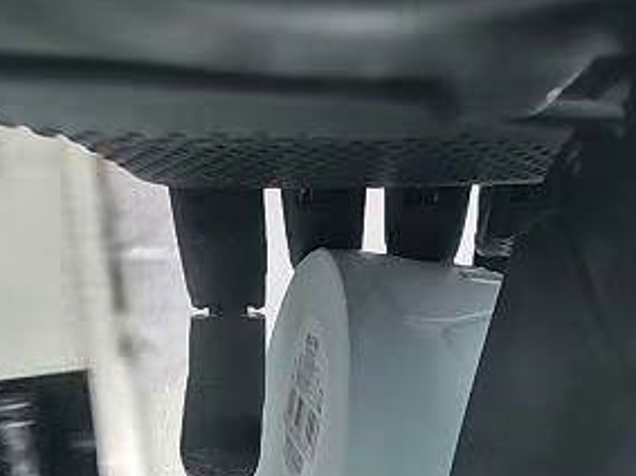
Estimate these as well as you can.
distance from camera to the spot at <607, 214> (centimetres) ... 6.0
the spot at <387, 317> / the spot at <607, 214> distance (centimetres) ... 4.7
line length the spot at <324, 461> to the spot at <371, 129> (centimetres) ... 5.6
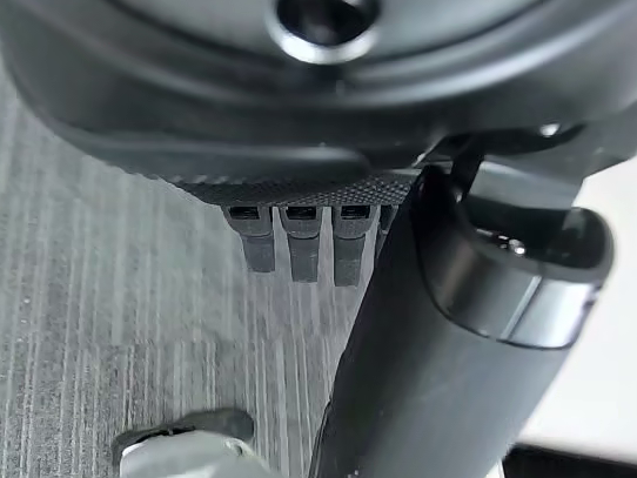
distance from camera to the spot at <424, 156> (centimetres) ... 6.3
the spot at <121, 399> / the spot at <424, 156> distance (centimetres) ... 58.3
line length the spot at <112, 475> to the spot at <369, 213> (centimetres) ... 57.2
